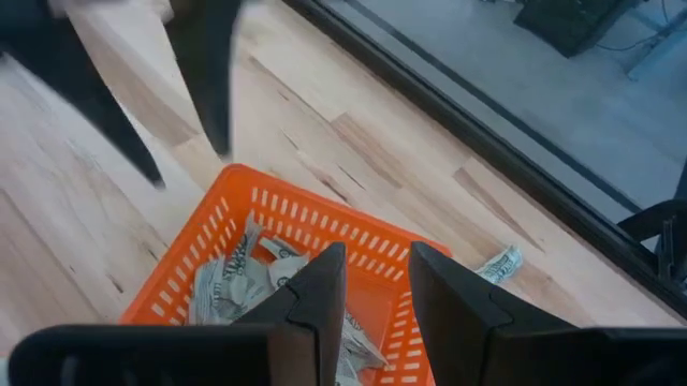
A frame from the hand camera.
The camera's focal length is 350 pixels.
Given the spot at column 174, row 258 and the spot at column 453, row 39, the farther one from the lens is the spot at column 453, row 39.
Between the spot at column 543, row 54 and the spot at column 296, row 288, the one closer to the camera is the spot at column 296, row 288.
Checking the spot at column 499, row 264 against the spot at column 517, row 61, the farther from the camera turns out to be the spot at column 517, row 61.
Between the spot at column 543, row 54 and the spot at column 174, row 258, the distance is 2.63 m.
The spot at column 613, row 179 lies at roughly 1.75 m from the camera.
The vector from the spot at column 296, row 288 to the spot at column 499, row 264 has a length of 0.25 m.
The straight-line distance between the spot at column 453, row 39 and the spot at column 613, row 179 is 1.17 m.
